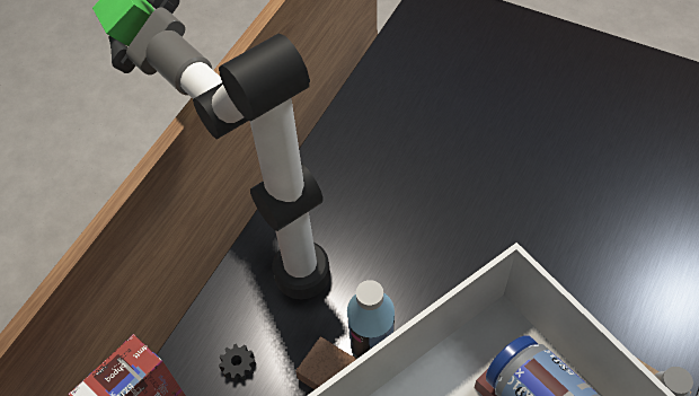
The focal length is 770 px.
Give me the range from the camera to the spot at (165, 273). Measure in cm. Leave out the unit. 108.8
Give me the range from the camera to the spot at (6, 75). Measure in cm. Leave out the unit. 235.2
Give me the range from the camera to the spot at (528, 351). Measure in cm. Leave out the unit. 82.7
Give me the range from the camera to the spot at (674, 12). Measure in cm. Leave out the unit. 236.8
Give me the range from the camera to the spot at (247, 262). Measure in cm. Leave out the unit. 102.5
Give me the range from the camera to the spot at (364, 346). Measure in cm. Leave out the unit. 88.8
